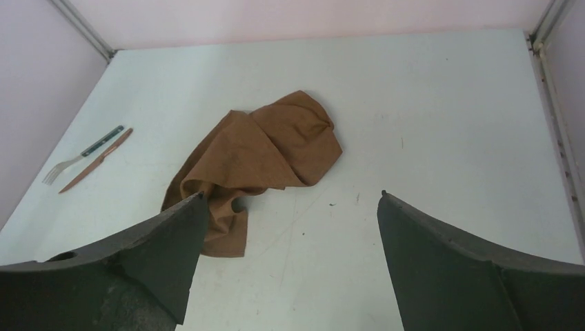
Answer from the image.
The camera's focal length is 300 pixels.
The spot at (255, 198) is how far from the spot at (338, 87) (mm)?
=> ~307 mm
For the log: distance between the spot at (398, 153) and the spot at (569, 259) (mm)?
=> ~286 mm
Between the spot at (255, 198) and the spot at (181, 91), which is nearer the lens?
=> the spot at (255, 198)
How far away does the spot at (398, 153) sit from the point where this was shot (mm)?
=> ~555 mm
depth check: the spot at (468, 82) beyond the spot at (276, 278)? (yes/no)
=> yes
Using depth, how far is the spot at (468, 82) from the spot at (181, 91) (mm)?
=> ~671 mm
